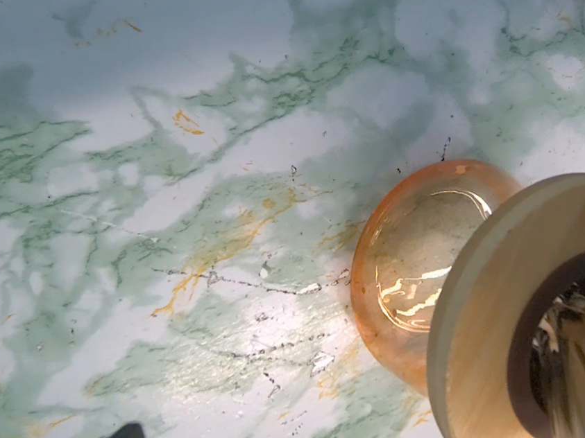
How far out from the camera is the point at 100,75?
18.7cm

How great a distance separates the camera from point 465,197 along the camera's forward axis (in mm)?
222

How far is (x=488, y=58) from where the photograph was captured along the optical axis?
0.690 feet

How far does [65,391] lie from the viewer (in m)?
0.213

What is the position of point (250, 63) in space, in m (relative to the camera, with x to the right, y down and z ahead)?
(-0.016, -0.061, 0.194)

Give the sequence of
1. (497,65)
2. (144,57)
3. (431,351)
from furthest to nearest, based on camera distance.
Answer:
(497,65) → (144,57) → (431,351)

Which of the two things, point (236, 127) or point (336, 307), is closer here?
point (236, 127)

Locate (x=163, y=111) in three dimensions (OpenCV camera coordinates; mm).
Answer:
(-49, -41, 193)

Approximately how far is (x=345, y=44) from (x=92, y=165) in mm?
111

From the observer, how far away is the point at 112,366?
21.3 cm

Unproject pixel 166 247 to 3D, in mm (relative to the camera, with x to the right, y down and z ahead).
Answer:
(-49, 9, 206)

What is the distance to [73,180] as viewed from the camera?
0.194 m

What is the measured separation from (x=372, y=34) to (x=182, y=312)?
0.458ft

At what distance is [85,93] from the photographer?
0.615 ft

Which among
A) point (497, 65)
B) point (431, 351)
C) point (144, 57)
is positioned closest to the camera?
point (431, 351)

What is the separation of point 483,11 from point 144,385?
8.63 inches

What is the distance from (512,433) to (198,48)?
169mm

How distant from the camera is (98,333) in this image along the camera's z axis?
0.687 ft

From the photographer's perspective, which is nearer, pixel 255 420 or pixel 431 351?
pixel 431 351

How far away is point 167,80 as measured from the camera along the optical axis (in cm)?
19.1

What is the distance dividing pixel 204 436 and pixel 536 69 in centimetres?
22.9

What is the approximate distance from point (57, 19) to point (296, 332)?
0.500 feet
